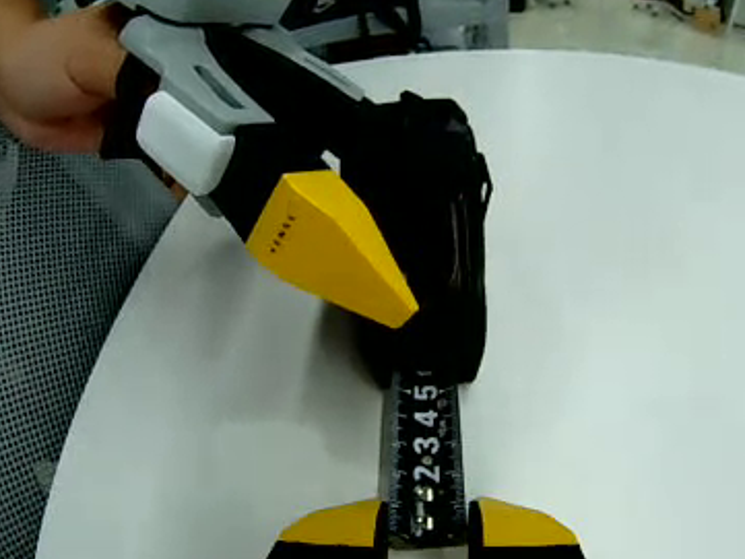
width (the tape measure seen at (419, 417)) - 2 cm
